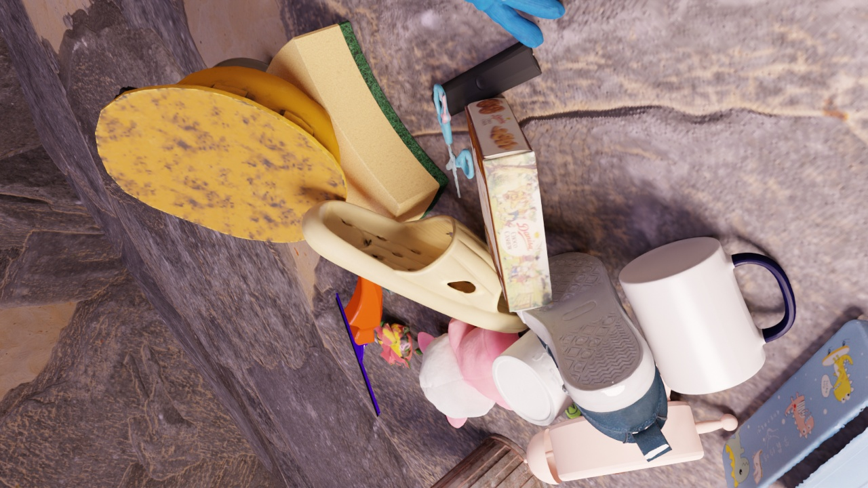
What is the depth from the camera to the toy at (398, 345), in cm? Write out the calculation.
Edges: (380, 353), (422, 353)
Actual size across the view ≈ 6.4 cm
Size in the image = 422 - 380 = 42 px
Focal length ≈ 620 px
Depth = focal length × actual size / size in the image = 620 × 6.4 / 42 = 94.5 cm
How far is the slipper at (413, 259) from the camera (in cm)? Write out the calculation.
Edges: (302, 229), (526, 326)
Actual size across the view ≈ 25.1 cm
Size in the image = √((526 - 302)² + (326 - 229)²) = 244 px
Depth = focal length × actual size / size in the image = 620 × 25.1 / 244 = 63.8 cm
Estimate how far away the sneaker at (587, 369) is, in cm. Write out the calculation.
Edges: (550, 257), (659, 456)
Actual size across the view ≈ 19.6 cm
Size in the image = √((659 - 550)² + (456 - 257)²) = 227 px
Depth = focal length × actual size / size in the image = 620 × 19.6 / 227 = 53.5 cm
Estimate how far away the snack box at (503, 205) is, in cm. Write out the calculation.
Edges: (494, 97), (527, 310)
Actual size across the view ≈ 19.3 cm
Size in the image = √((527 - 494)² + (310 - 97)²) = 216 px
Depth = focal length × actual size / size in the image = 620 × 19.3 / 216 = 55.4 cm
